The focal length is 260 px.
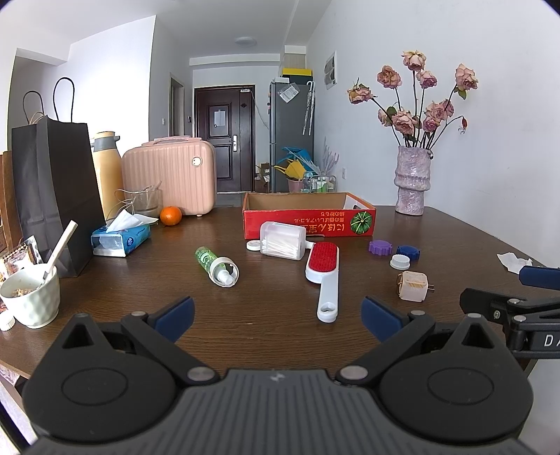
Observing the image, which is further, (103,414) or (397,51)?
(397,51)

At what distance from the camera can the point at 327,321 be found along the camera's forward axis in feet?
1.043

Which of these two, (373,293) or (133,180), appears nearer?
(373,293)

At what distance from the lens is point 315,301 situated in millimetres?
378

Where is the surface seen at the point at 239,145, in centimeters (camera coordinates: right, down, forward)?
(-75.2, -168.1, 480.4)

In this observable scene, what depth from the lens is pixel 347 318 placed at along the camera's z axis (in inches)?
13.20

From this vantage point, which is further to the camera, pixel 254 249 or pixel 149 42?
pixel 149 42

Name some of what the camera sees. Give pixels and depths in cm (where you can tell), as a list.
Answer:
- red cardboard box (307,221)
- thermos (106,168): 70.5 cm
- beige plug adapter (412,285): 35.7 cm
- black paper bag (56,189): 35.3 cm
- spoon (61,245): 31.4 cm
- tissue pack (120,236): 49.1 cm

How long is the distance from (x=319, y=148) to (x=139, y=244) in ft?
8.985

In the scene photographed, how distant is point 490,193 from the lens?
0.650 metres

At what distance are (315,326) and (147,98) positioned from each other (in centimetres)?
307.7

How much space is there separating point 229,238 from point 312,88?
3.070 metres

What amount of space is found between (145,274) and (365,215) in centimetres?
51.1

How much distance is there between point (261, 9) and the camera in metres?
2.260

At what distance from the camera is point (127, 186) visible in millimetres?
719

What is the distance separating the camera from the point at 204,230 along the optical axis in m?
0.675

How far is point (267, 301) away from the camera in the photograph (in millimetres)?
378

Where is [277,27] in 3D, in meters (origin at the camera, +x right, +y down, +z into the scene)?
(-0.019, -2.846, 2.806)
